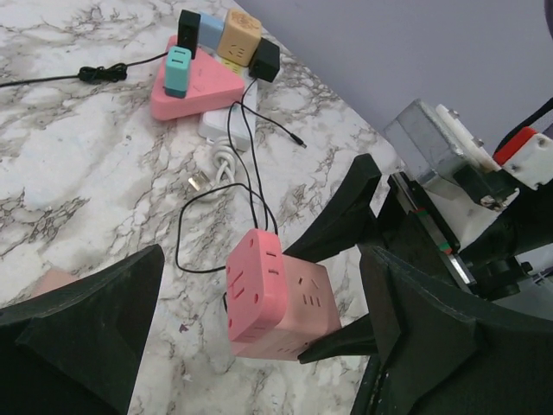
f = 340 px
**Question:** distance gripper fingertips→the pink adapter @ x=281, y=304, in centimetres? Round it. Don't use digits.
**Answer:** Six centimetres.

